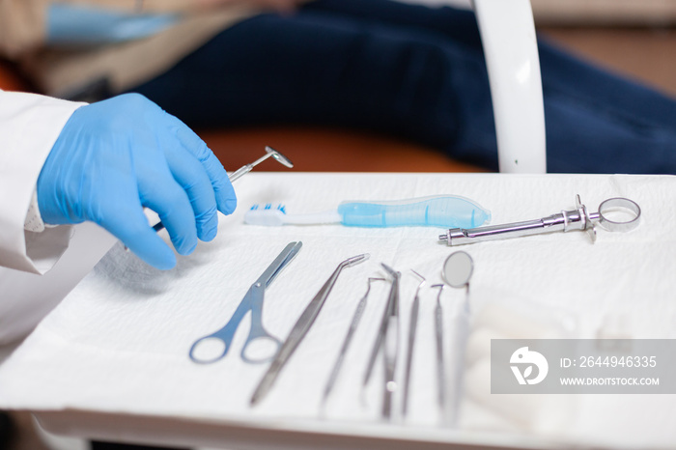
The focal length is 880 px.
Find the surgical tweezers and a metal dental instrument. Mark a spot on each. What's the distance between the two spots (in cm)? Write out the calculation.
Surgical tweezers: at (301, 330), depth ≈ 52.2 cm
Metal dental instrument: at (553, 224), depth ≈ 57.7 cm
Gap in the image plane ≈ 17.5 cm
Depth gap = 57.7 − 52.2 = 5.5 cm
Straight-line distance = √(gap in the image plane² + depth gap²) = √(17.5² + 5.5²) = 18.3 cm
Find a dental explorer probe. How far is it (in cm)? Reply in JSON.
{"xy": [347, 341], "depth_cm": 51.2}
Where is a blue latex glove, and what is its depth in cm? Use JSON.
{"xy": [134, 177], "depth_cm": 57.4}
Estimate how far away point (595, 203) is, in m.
0.60
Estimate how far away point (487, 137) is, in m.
0.81
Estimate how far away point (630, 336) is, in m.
0.49
